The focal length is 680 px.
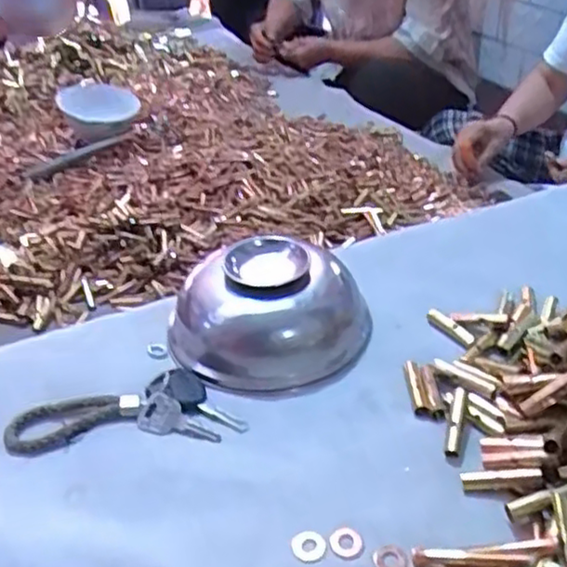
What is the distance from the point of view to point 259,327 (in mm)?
447

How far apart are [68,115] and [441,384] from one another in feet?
3.155

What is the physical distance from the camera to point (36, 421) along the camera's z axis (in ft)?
1.366

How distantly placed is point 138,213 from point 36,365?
52.5cm

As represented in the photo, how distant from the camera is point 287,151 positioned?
1159 mm

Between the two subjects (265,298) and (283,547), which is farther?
(265,298)

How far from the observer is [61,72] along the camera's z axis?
1.432 meters

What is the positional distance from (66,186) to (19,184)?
6.8 cm

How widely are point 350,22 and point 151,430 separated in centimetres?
175.8

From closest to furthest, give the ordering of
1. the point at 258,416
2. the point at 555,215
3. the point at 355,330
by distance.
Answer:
the point at 258,416
the point at 355,330
the point at 555,215

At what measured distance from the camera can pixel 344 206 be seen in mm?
980

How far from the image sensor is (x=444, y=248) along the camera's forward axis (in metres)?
0.564

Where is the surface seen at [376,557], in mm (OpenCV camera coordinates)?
(47, 139, 338)

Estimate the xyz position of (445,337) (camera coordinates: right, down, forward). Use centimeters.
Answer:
(11.6, 3.9, 47.8)

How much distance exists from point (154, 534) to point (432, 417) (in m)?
0.177

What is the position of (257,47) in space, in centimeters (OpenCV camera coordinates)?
(-6.3, -57.8, 169.3)

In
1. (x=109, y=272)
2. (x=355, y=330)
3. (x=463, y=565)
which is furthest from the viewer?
(x=109, y=272)

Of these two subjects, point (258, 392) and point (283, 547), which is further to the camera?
point (258, 392)

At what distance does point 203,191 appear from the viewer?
1014mm

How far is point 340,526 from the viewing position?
1.153ft

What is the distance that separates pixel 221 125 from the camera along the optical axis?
129.5cm

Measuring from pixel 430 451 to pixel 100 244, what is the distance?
63.7cm

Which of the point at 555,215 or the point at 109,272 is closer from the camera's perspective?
the point at 555,215
